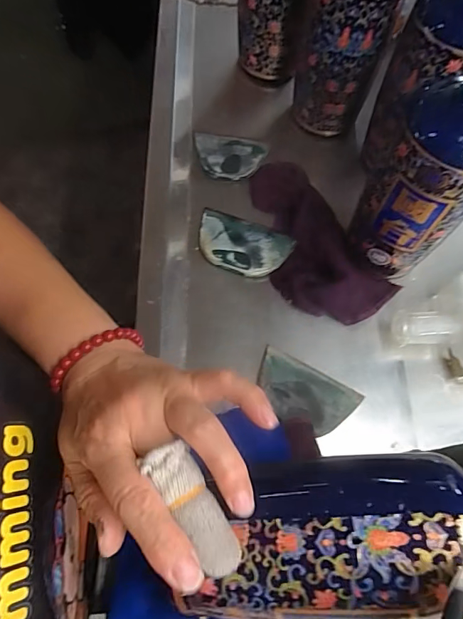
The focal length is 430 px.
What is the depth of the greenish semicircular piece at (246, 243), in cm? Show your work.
Endpoints: (200, 219), (292, 251)
Physical size ≈ 9.4 cm
Apparent size = √((292 - 200)² + (251 - 219)²) = 97 px
Distance = focal length × physical size / apparent size = 430 × 9.4 / 97 = 41.7 cm
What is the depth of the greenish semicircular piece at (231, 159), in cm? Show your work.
Endpoints: (193, 141), (268, 152)
Physical size ≈ 8.0 cm
Apparent size = √((268 - 193)² + (152 - 141)²) = 76 px
Distance = focal length × physical size / apparent size = 430 × 8.0 / 76 = 45.3 cm
